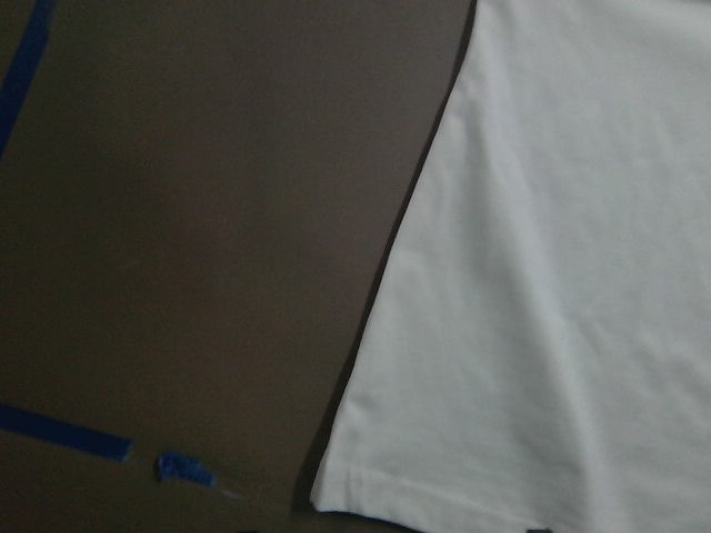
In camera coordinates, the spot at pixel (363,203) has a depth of 189 mm.
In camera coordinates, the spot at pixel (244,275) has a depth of 183 mm.
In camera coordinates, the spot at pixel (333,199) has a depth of 187 mm.
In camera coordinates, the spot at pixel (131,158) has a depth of 182 mm.
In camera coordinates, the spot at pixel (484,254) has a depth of 193 mm.
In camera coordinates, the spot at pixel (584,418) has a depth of 188 mm.
